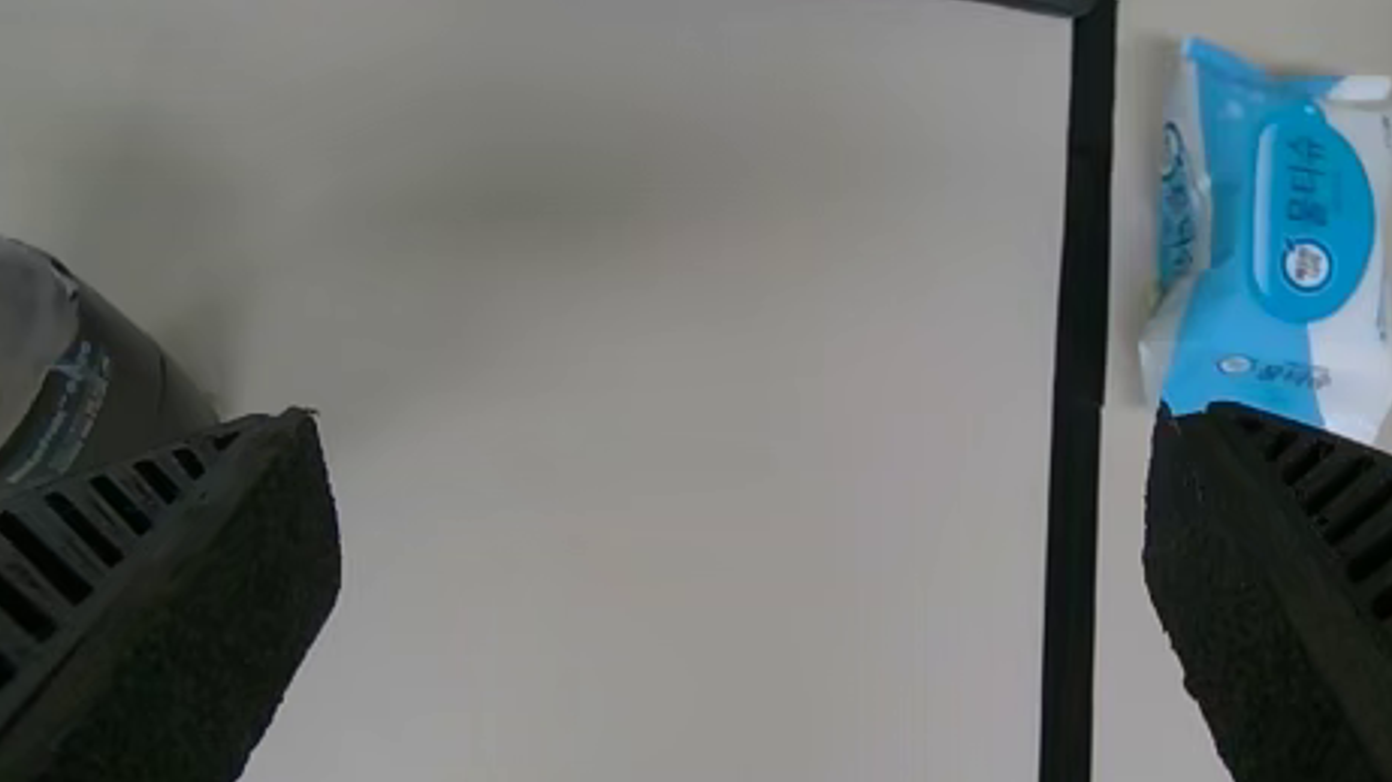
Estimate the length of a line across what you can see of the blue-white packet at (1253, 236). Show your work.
Real span ≈ 7.9 cm
Opposite edges: (1160, 227), (1385, 251)
Span in pixels = √((1385 − 1160)² + (251 − 227)²) = 226 px
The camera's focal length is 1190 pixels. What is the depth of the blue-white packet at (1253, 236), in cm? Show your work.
Depth = focal length × real span / span in pixels = 1190 × 7.9 / 226 = 41.6 cm
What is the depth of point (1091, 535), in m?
0.421
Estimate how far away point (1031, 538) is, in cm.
41.8
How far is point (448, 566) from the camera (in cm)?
39.2
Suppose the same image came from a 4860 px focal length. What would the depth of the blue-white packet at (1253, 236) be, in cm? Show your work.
Depth = focal length × real span / span in pixels = 4860 × 7.9 / 226 = 169.9 cm
